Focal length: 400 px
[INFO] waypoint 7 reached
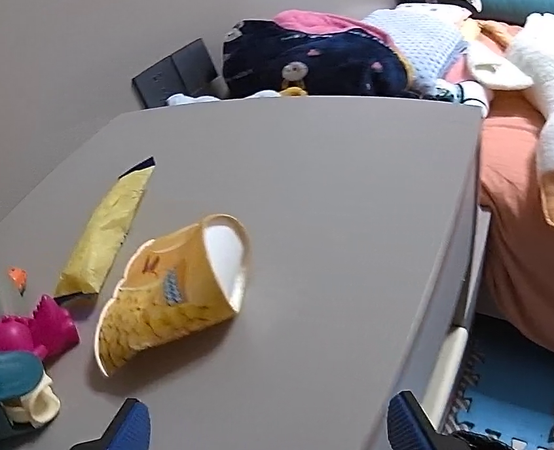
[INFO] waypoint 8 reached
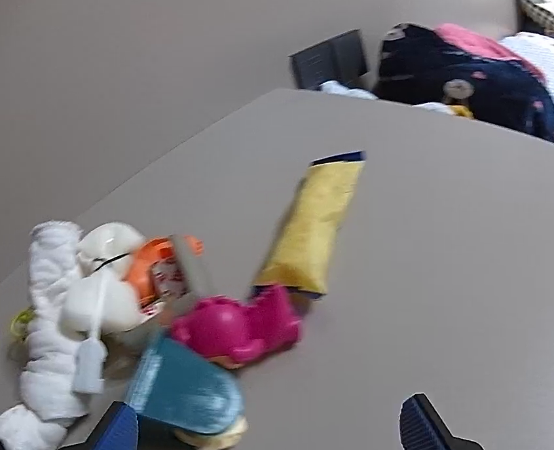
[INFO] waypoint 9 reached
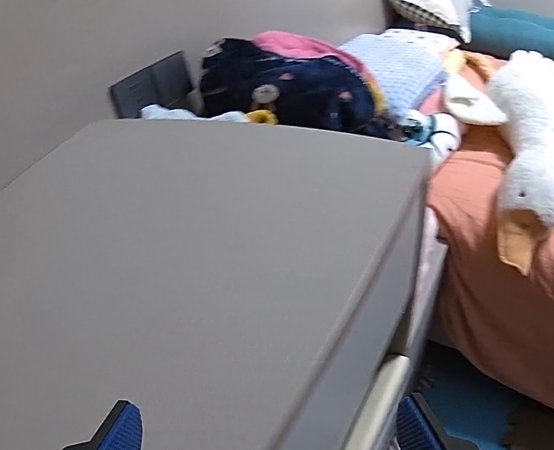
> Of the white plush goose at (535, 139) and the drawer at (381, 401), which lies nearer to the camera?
The drawer
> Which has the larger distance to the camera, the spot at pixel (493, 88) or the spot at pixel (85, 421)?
The spot at pixel (493, 88)
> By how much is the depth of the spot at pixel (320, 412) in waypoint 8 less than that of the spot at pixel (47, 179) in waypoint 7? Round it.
29cm
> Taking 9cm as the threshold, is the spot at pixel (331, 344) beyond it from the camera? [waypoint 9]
Yes
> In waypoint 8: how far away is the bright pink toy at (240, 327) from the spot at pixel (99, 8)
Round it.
~37cm
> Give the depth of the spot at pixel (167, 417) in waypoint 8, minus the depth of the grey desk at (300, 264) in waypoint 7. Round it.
-7cm
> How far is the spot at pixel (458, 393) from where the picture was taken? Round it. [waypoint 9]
~87cm
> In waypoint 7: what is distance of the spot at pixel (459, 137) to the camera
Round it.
~28cm
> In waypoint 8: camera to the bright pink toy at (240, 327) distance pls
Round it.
~20cm
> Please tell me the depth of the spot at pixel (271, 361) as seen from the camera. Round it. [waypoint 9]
~20cm
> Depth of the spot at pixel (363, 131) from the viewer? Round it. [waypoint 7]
~32cm
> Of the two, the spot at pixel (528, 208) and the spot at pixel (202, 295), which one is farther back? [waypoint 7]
The spot at pixel (528, 208)
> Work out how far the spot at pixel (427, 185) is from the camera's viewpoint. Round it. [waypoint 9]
~34cm
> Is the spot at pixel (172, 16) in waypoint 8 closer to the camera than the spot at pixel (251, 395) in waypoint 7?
No
